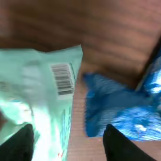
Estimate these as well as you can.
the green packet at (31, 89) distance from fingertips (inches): 1.4
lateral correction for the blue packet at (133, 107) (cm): 6.0 to the right
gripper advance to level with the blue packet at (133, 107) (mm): 36
